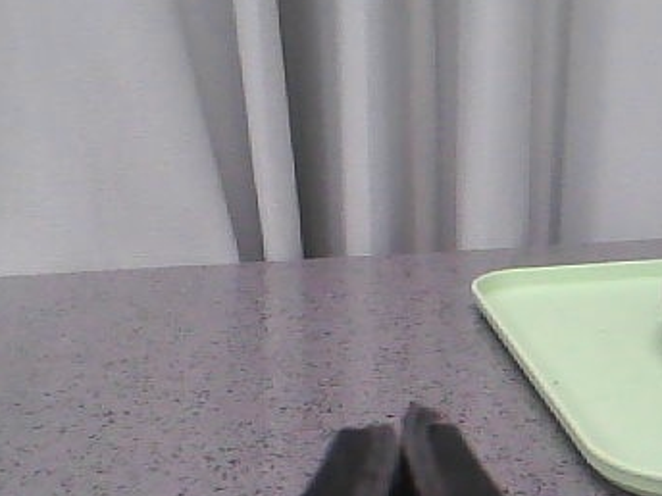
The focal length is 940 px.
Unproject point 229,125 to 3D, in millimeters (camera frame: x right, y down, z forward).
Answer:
(-68, -82, 644)

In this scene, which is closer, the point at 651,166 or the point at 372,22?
the point at 372,22

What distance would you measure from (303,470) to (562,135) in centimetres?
40.3

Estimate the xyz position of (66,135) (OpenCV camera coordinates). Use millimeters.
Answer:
(-170, -72, 627)

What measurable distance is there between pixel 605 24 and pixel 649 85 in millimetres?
54

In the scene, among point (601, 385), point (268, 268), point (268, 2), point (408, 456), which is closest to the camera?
point (408, 456)

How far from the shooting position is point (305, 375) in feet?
1.477

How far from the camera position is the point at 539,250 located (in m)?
0.663

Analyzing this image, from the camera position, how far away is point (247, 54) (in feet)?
2.006

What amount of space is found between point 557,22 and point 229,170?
249 mm

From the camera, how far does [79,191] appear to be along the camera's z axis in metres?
0.638

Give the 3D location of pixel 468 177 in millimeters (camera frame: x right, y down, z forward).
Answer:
(97, -50, 661)

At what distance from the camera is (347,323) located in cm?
52.1

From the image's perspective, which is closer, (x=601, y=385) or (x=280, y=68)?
(x=601, y=385)

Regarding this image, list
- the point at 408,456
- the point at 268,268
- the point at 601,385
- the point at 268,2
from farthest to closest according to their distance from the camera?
the point at 268,268
the point at 268,2
the point at 601,385
the point at 408,456

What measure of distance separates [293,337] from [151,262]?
0.185 metres

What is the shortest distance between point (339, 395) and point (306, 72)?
0.285 meters

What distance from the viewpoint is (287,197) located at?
64.5 cm

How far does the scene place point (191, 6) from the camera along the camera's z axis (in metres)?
0.621

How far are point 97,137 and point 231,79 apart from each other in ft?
0.311

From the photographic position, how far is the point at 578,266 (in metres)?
0.562

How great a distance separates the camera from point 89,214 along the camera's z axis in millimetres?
643
